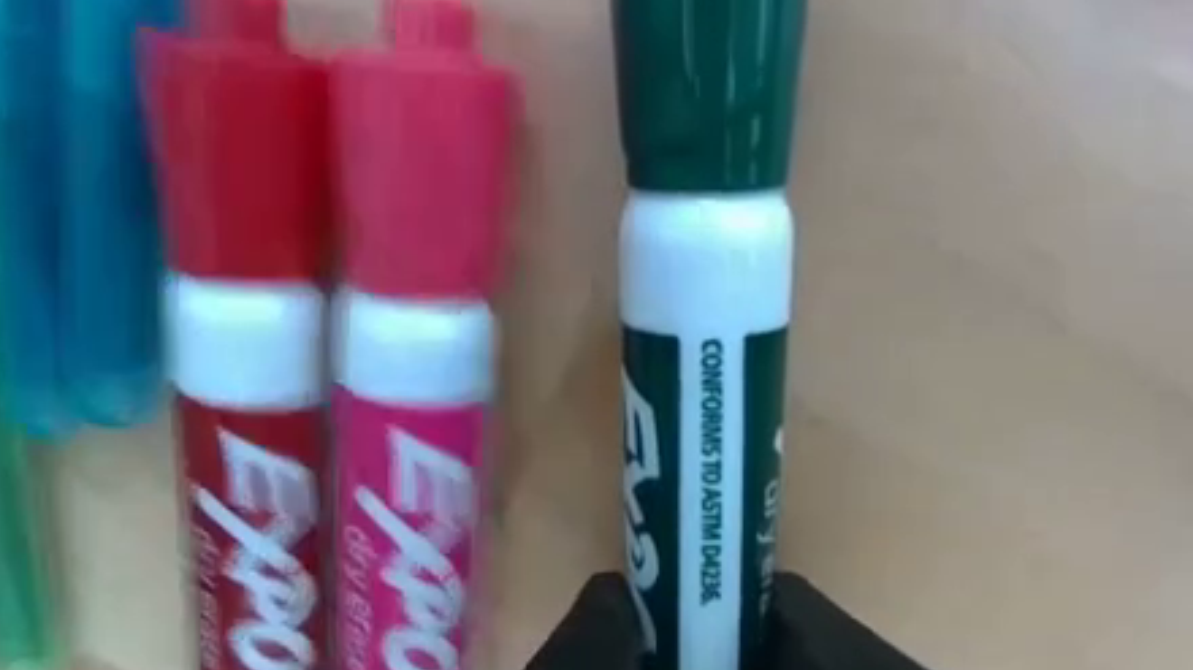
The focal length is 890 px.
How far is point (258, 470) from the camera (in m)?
0.099
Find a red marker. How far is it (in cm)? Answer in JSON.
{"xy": [234, 93], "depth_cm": 8.4}
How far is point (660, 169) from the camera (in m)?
0.079
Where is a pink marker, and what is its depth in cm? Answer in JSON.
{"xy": [427, 101], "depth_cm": 8.2}
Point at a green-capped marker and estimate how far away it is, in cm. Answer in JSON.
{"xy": [709, 42], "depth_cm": 7.4}
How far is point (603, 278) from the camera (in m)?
0.099
